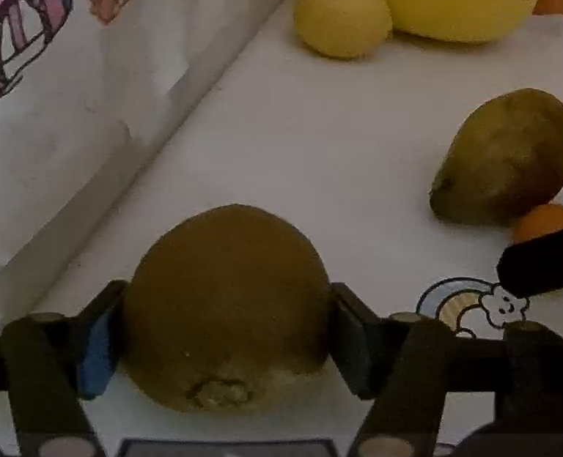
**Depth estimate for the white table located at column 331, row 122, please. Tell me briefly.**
Looks like 28 centimeters.

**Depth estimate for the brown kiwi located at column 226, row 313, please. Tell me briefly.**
Looks like 12 centimeters.

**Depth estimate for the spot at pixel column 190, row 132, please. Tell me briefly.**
Looks like 25 centimeters.

